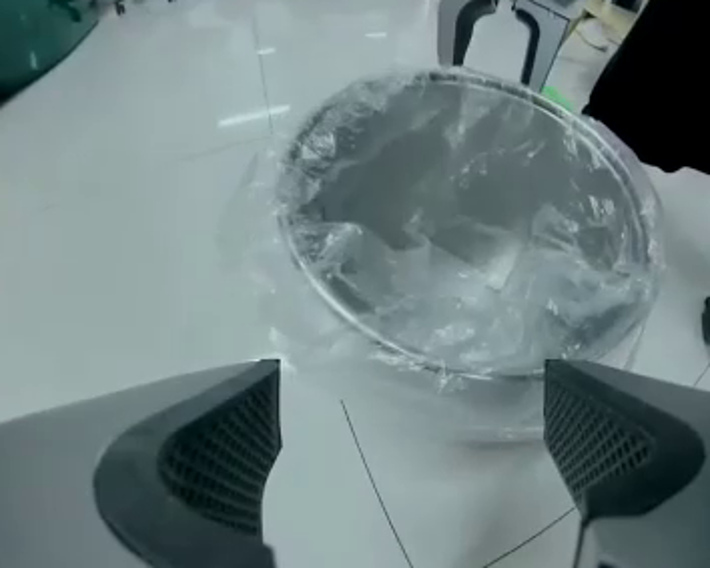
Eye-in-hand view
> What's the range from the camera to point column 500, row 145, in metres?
0.227 metres from the camera.
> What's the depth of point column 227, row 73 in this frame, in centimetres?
Close to 73.8 centimetres.
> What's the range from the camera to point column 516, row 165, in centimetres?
Estimated at 22.9 centimetres.
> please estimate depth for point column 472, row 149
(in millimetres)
Depth: 235 millimetres.
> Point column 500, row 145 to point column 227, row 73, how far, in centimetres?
Looks like 87.3 centimetres.
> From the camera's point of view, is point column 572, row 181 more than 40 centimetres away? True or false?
False
